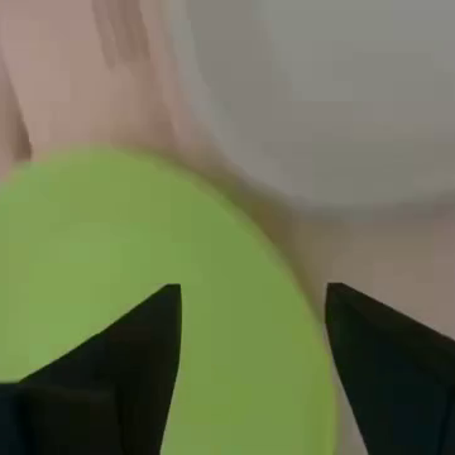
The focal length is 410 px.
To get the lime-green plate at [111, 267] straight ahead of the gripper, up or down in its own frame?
Move the gripper down.
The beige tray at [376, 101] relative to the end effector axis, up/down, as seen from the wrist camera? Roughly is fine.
About 5 centimeters up.
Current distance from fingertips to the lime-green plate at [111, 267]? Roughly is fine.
The lime-green plate at [111, 267] is 11 centimeters away.
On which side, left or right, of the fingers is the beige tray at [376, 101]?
Right, judging by the image.
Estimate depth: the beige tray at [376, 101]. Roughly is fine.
About 14 centimeters from the camera.
